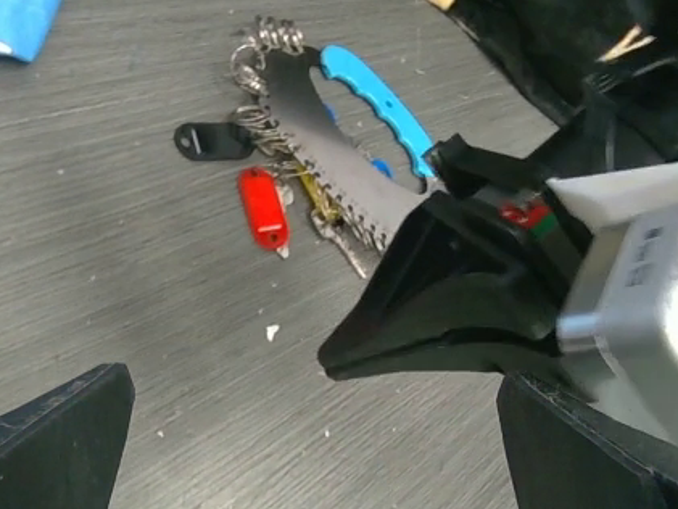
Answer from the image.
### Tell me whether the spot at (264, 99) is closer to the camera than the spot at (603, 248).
No.

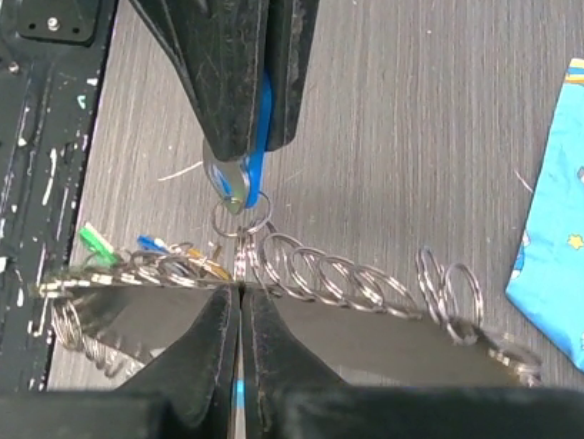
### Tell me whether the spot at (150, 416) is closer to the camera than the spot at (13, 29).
Yes.

